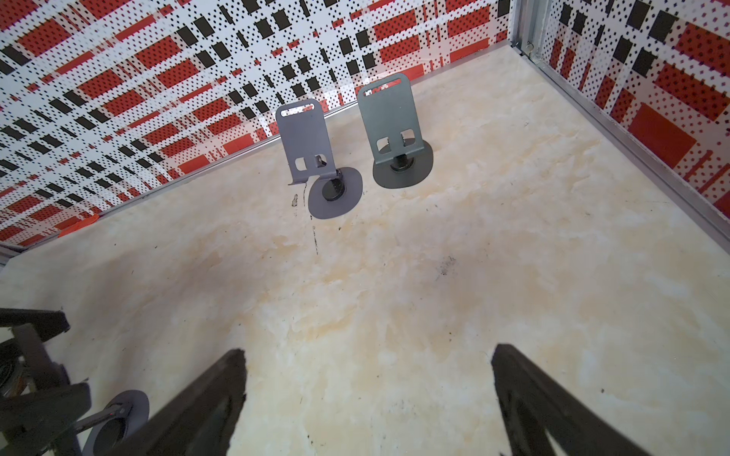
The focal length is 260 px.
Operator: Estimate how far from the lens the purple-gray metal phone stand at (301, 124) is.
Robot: Estimated at 28.8 centimeters.
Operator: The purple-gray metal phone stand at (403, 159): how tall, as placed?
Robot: I'd say 9.9 centimeters.
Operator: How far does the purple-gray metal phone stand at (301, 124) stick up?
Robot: I'd say 10.9 centimeters.
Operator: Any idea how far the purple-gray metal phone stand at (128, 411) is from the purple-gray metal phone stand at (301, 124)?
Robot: Somewhere around 36.2 centimeters.
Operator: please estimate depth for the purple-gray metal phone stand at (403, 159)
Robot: About 34.3 centimeters from the camera.
